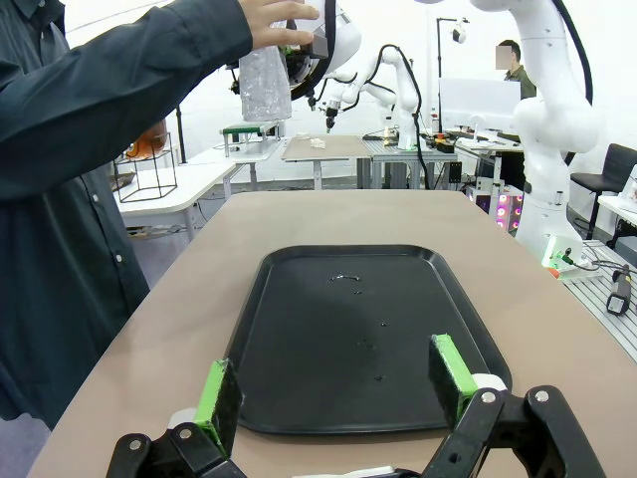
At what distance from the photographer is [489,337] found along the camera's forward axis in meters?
0.33

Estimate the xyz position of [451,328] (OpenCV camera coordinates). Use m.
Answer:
(0.146, 0.092, 0.374)

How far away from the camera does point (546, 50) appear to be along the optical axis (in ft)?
1.82

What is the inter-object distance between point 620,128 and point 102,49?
3.54 metres

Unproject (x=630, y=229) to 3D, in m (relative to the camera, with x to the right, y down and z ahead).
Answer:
(2.421, -0.119, 2.052)

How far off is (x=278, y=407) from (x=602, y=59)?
3708 mm

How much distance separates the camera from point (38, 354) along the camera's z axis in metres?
0.33

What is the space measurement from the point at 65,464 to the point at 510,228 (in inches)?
114.21

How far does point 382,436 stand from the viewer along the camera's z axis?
25.3 cm

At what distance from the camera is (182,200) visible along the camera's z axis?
896 millimetres

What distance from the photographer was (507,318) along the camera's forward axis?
1.261ft

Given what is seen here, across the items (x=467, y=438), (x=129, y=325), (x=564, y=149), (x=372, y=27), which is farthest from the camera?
(x=372, y=27)

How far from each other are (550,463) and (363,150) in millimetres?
2332

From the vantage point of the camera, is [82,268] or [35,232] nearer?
[35,232]

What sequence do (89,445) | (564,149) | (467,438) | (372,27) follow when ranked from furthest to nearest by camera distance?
(372,27)
(564,149)
(89,445)
(467,438)

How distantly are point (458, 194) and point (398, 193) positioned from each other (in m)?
0.15

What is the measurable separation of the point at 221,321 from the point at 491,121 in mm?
2298

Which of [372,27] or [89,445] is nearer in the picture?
[89,445]

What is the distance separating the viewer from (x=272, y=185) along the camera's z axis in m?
3.98

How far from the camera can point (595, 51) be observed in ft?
7.41

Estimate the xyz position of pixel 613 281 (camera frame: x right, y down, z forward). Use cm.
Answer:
(70.7, 8.8, 65.8)

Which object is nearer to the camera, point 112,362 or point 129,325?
point 112,362

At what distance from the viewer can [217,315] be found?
41.7 centimetres
